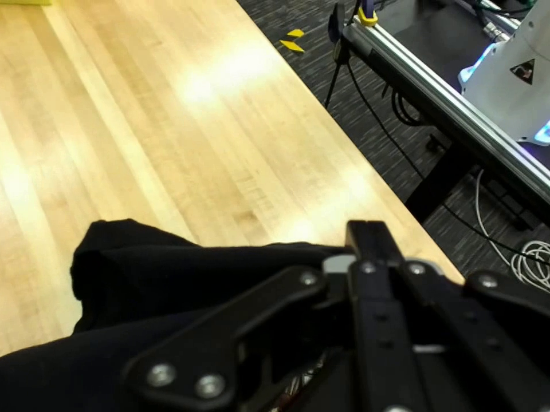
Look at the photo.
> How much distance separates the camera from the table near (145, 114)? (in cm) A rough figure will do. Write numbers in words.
fifty-nine centimetres
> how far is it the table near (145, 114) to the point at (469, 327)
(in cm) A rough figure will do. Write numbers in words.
fifty-seven centimetres
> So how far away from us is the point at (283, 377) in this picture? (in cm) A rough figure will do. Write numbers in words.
eleven centimetres
